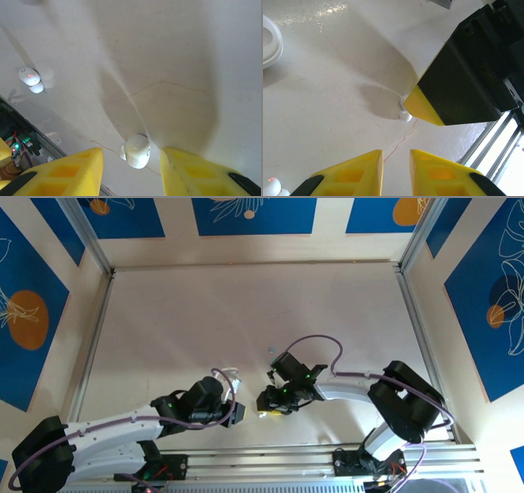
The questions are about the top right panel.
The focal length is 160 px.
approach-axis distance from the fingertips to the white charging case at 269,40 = 4.4 cm
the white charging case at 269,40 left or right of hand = left
